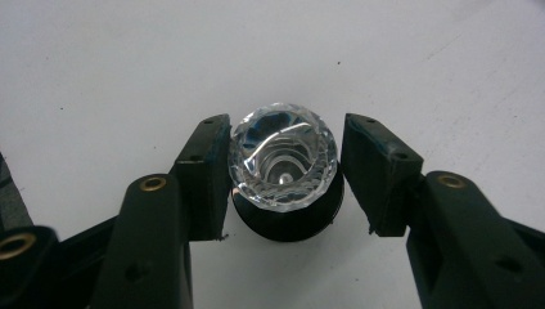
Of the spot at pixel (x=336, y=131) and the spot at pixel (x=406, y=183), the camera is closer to the spot at pixel (x=406, y=183).
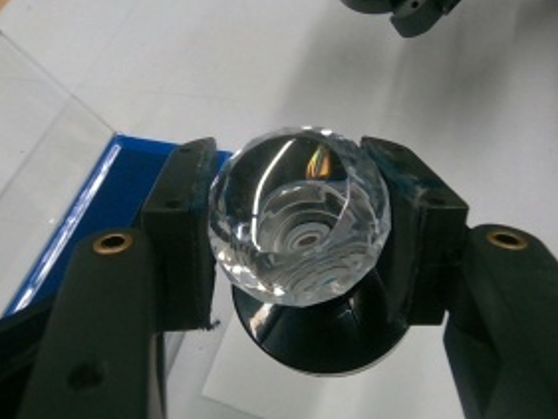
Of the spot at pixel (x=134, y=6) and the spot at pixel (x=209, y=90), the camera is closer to the spot at pixel (x=209, y=90).
